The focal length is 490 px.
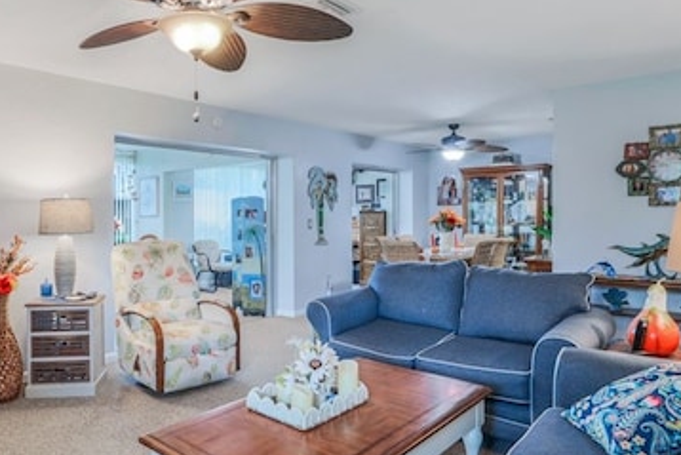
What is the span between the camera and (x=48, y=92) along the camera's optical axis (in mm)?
3448

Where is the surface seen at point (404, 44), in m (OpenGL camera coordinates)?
(0.37, 1.17, -3.25)

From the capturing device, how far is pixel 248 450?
1589 millimetres

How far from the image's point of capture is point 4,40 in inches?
109

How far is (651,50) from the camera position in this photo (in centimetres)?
366

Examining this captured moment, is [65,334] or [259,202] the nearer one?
[65,334]

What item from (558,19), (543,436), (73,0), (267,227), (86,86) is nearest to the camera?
(543,436)

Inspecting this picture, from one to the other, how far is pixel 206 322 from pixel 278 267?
2.31 m

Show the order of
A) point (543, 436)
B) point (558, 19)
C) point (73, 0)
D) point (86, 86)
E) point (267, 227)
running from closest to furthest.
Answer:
point (543, 436)
point (73, 0)
point (558, 19)
point (86, 86)
point (267, 227)

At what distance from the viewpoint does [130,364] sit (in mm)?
3356

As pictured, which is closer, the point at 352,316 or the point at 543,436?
the point at 543,436

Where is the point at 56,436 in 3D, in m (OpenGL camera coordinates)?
(-1.59, -1.16, -2.55)

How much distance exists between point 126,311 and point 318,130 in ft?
11.6

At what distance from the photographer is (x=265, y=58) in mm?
3379

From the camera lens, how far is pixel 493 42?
3308 millimetres

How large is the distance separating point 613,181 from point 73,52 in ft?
14.3

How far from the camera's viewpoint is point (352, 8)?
2631 millimetres

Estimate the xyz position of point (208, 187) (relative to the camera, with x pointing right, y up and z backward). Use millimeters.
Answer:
(-2267, 670, -8004)

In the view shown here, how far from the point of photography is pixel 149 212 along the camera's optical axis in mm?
8369

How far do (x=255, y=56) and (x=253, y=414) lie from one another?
94.5 inches

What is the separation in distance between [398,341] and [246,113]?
310 cm

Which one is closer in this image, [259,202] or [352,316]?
[352,316]

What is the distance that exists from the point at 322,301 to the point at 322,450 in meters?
1.69
